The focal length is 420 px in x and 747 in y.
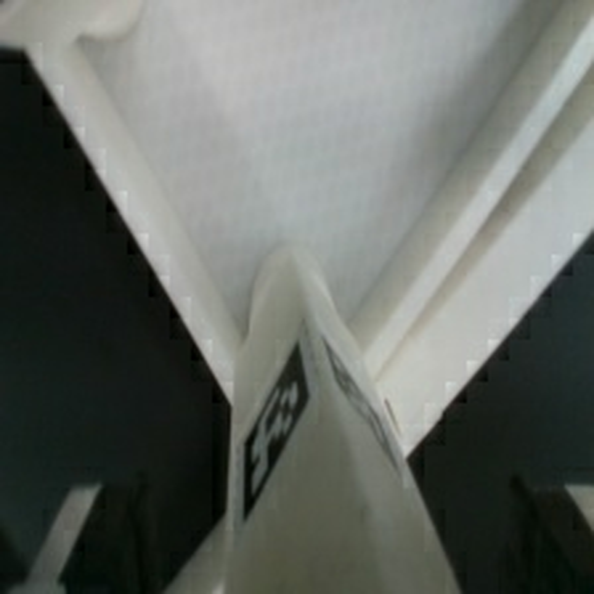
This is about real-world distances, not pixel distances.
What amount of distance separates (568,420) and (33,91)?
245 millimetres

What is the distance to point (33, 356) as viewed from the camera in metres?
0.17

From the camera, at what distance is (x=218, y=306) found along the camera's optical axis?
16.7 centimetres

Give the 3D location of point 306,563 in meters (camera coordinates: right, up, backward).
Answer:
(0.001, -0.023, -0.063)

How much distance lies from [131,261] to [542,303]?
179 millimetres

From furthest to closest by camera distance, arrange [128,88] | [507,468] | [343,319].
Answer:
[507,468], [343,319], [128,88]

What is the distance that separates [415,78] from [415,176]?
0.072 feet

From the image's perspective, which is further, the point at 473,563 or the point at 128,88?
the point at 473,563

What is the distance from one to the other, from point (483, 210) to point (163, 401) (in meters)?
0.14

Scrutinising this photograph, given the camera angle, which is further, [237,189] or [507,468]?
[507,468]

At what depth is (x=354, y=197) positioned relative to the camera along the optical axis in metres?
0.17

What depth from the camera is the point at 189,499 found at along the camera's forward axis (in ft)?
0.62

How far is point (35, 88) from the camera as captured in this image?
0.521 feet

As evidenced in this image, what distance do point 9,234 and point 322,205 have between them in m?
0.12

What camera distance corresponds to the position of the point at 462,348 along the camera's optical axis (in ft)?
0.52

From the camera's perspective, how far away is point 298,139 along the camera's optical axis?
0.552 feet

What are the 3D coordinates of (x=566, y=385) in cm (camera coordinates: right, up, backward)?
(12.5, -2.5, -19.8)

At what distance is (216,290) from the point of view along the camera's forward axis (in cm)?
17.4

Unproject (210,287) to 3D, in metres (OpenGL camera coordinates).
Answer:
(-0.037, 0.001, -0.169)

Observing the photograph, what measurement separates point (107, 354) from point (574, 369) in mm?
210

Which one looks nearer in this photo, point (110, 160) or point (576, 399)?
point (110, 160)

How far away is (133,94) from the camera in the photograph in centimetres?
16.1

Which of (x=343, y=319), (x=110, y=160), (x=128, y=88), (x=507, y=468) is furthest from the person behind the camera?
(x=507, y=468)
